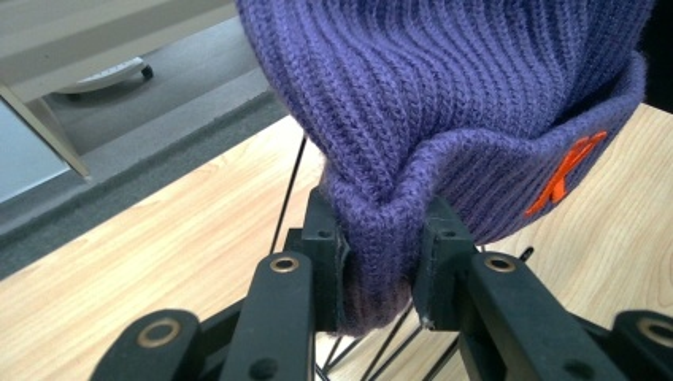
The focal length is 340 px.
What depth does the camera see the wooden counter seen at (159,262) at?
36.4 centimeters

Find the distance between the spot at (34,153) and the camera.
110.5 centimeters

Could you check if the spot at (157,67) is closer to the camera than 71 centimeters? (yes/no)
no

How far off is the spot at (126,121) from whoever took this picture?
144.1 centimeters

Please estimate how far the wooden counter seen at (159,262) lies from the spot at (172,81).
149.4 centimeters

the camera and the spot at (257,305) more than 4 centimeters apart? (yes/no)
yes

